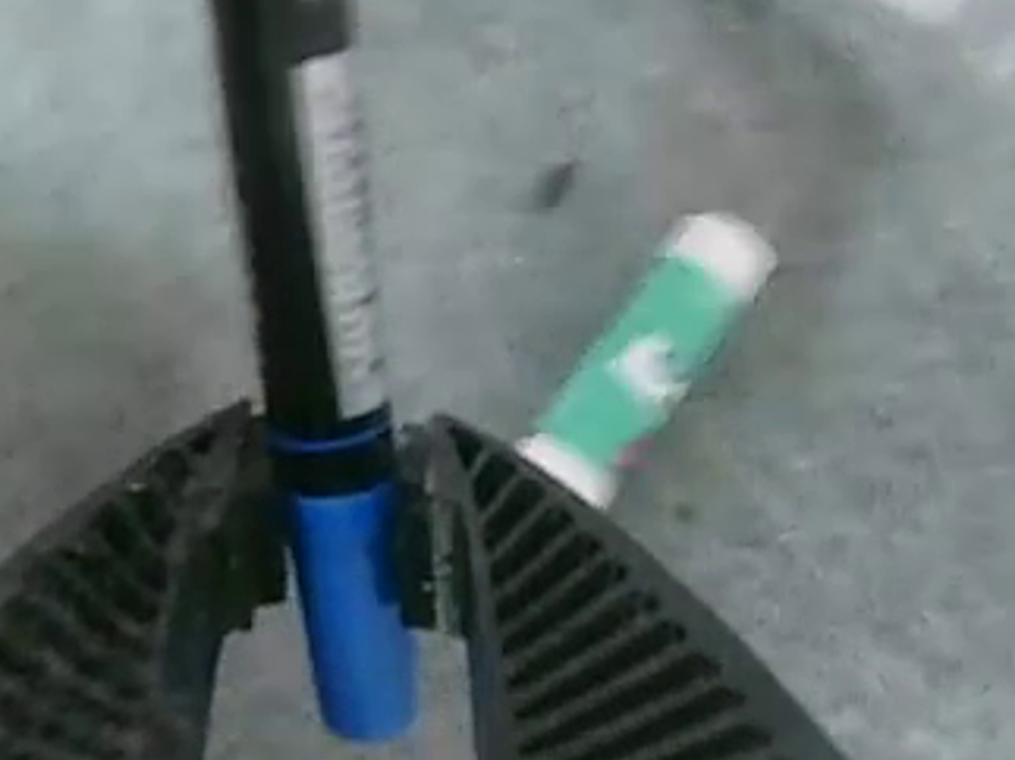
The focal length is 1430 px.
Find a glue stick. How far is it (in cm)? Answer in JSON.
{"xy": [645, 359], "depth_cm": 28.7}
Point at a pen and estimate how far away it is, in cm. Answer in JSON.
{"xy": [271, 1], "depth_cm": 11.0}
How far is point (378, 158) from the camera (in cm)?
30.6
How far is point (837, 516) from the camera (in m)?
0.297
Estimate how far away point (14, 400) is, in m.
0.280
